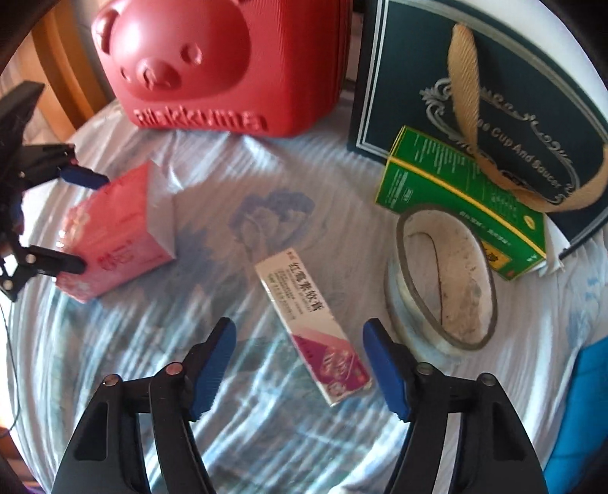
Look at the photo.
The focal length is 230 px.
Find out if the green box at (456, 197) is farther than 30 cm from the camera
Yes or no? No
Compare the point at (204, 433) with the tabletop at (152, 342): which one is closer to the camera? The point at (204, 433) is in front.
